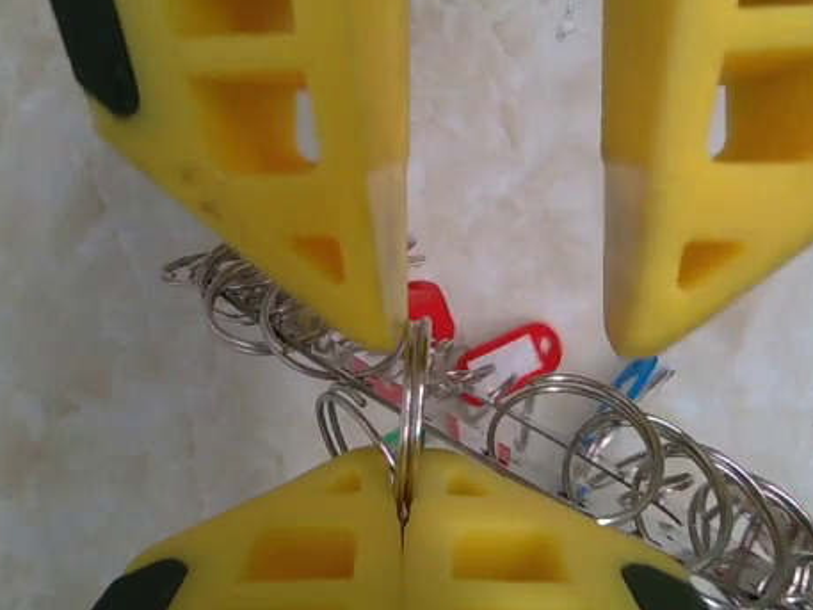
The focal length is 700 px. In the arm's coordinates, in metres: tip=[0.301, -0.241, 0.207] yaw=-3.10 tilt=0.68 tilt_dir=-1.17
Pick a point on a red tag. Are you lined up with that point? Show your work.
Red tag: at (527, 353)
Where the gripper would land if lowered straight down: (537, 402)
Error right in the image ≈ -0.003 m
Error up in the image ≈ 0.019 m
Image right, in the arm's axes = (cos(yaw), sin(yaw)) = (cos(-3.10), sin(-3.10)) = (-0.999, -0.042)
Image up, in the arm's axes = (-sin(yaw), cos(yaw)) = (0.042, -0.999)
Move = error right × image right + error up × image up = -0.003 × (-0.999, -0.042) + 0.019 × (0.042, -0.999) = (0.004, -0.019) m
Goal = tip + move = (0.301, -0.241) + (0.004, -0.019) = (0.305, -0.260) m
Distance to move = √(0.004² + (-0.019)²) = 0.019 m
Lined up (within 0.02 m)? 0.019 < 0.02, so yes
